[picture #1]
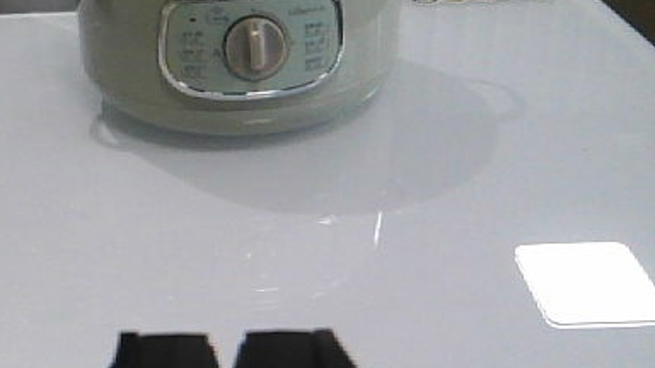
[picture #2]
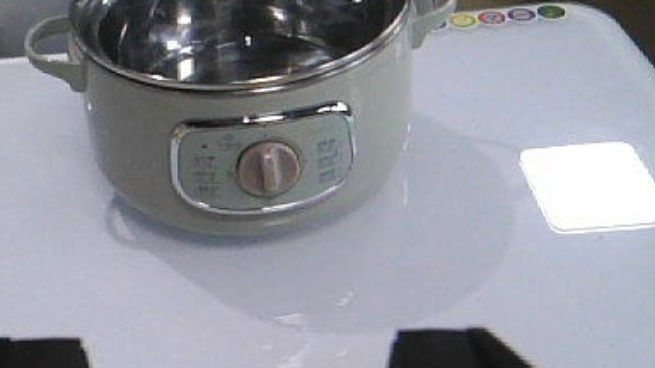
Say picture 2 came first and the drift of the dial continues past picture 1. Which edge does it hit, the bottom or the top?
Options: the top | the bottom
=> the top
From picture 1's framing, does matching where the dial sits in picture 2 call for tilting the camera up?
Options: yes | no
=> yes
